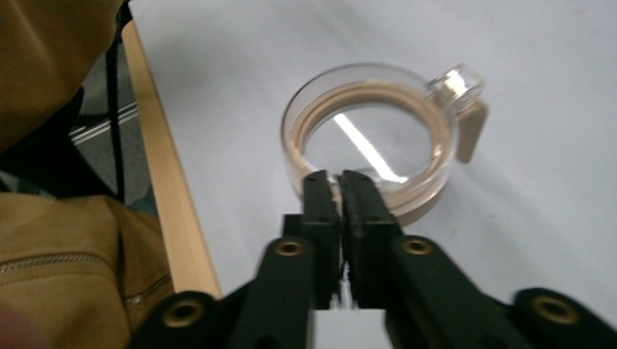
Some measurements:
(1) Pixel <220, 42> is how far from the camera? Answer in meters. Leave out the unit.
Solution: 0.357
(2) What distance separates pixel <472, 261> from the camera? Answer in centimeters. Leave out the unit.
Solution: 20.1
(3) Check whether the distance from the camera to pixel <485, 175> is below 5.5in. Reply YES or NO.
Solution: NO
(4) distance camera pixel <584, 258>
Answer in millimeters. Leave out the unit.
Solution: 190
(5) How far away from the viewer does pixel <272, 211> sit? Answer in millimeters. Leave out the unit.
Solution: 245
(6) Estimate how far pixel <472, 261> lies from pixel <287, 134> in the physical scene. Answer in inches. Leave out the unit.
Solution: 5.7
